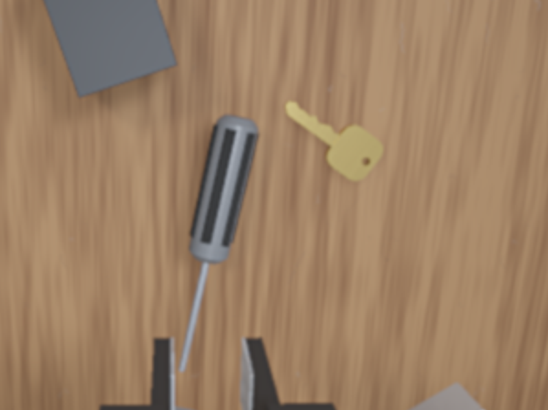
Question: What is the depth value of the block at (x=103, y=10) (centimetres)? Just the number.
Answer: 21.5

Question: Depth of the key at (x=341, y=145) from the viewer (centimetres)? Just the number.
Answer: 28.0

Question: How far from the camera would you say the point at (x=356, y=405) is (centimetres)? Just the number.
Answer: 32.0

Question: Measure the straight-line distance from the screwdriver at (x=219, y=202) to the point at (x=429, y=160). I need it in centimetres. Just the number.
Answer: 10.5

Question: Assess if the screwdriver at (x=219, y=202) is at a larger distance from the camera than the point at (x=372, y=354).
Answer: No.

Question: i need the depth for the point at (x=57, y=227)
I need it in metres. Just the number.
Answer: 0.267

